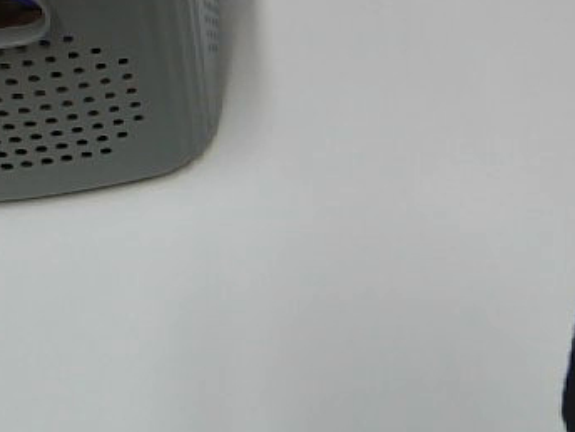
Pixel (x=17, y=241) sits 43.5 cm from the camera.
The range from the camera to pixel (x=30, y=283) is 42.0 cm.
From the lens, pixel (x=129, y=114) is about 40.1 cm away.
